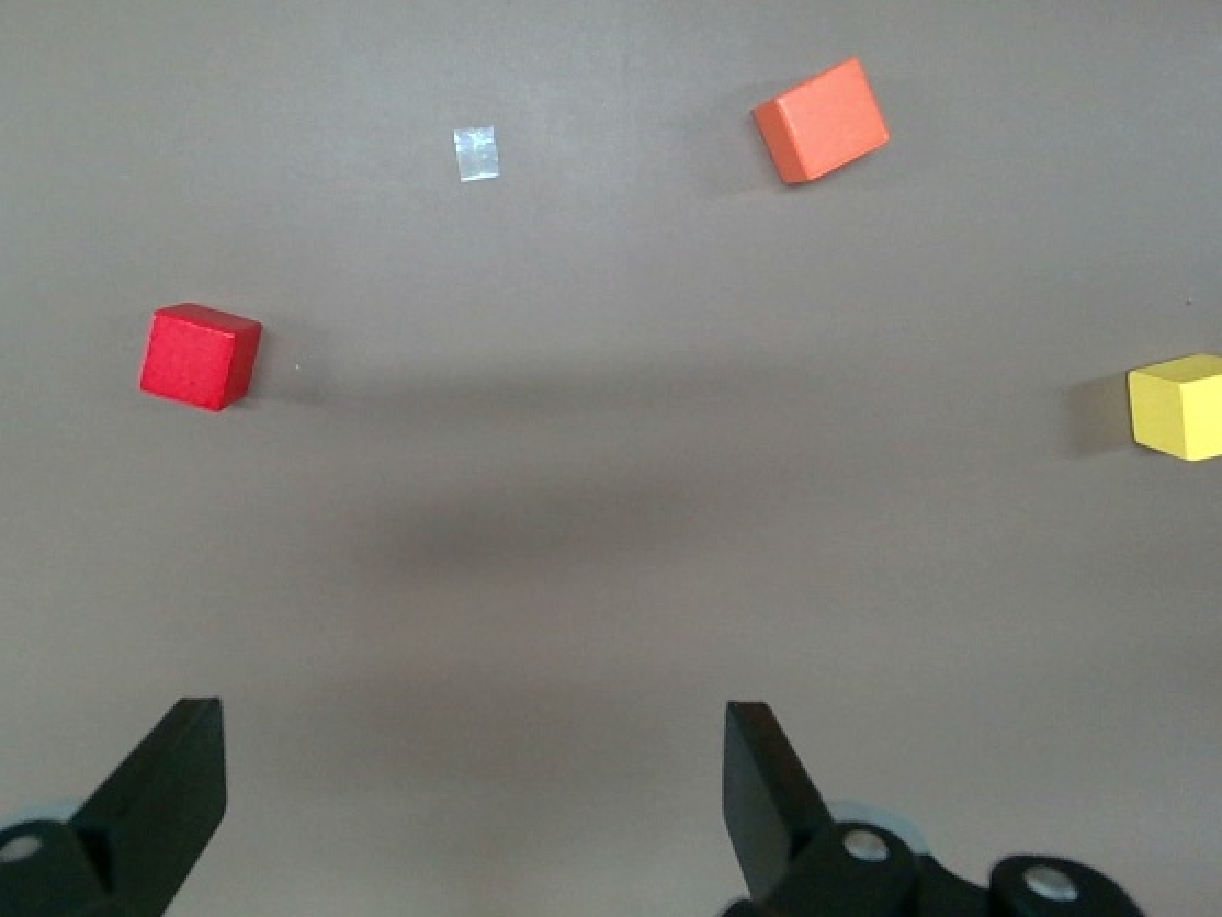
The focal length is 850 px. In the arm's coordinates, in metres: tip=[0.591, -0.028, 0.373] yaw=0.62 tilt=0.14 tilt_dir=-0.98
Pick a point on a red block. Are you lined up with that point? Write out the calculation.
Red block: at (200, 358)
Where the gripper would land: (516, 363)
Error right in the image: about -0.180 m
Error up in the image: about 0.016 m
Image right, in the arm's axes = (cos(yaw), sin(yaw)) = (cos(0.62), sin(0.62)) = (0.814, 0.581)
Image up, in the arm's axes = (-sin(yaw), cos(yaw)) = (-0.581, 0.814)
Move = error right * image right + error up * image up = -0.180 * (0.814, 0.581) + 0.016 * (-0.581, 0.814) = (-0.156, -0.092) m
Target = tip + move = (0.591, -0.028) + (-0.156, -0.092) = (0.435, -0.120) m
Length of the move = sqrt((-0.156)^2 + (-0.092)^2) = 0.181 m
Lined up (within 0.02 m)? 0.181 >= 0.02, so no
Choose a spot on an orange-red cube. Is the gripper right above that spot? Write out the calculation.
Orange-red cube: at (819, 126)
Where the gripper would land: (516, 363)
Error right in the image: about 0.171 m
Error up in the image: about 0.137 m
Image right, in the arm's axes = (cos(yaw), sin(yaw)) = (cos(0.62), sin(0.62)) = (0.814, 0.581)
Image up, in the arm's axes = (-sin(yaw), cos(yaw)) = (-0.581, 0.814)
Move = error right * image right + error up * image up = 0.171 * (0.814, 0.581) + 0.137 * (-0.581, 0.814) = (0.060, 0.211) m
Target = tip + move = (0.591, -0.028) + (0.060, 0.211) = (0.651, 0.183) m
Length of the move = sqrt(0.060^2 + 0.211^2) = 0.219 m
Lined up (within 0.02 m)? 0.219 >= 0.02, so no
